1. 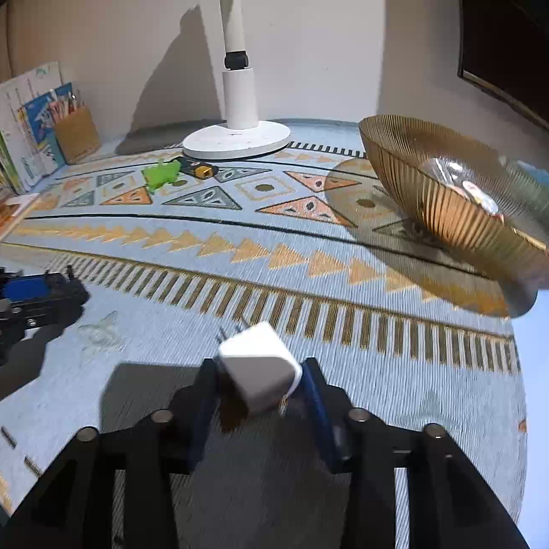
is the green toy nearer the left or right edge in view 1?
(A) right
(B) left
B
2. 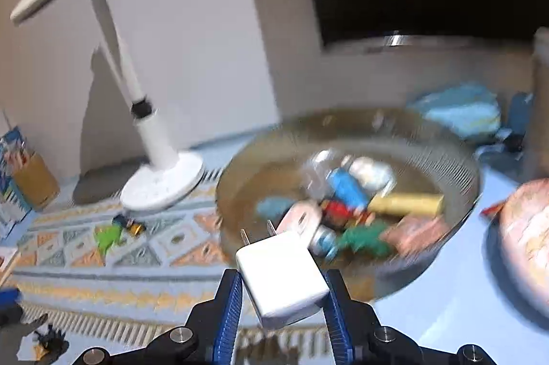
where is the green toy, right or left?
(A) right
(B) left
A
